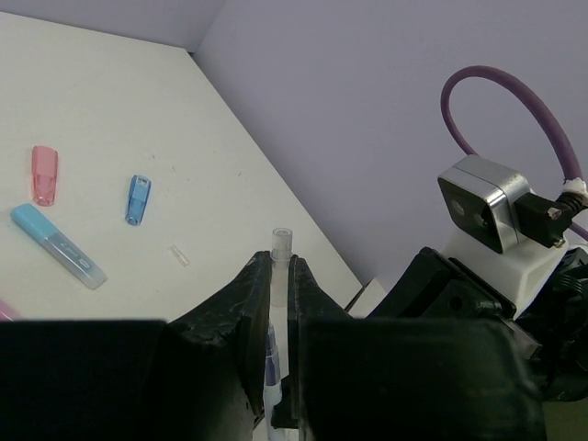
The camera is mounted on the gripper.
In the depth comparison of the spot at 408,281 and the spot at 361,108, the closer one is the spot at 408,281.
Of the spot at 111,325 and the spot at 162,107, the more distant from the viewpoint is the spot at 162,107.
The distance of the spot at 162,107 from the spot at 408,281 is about 610 mm.
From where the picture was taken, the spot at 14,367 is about 32 mm away.
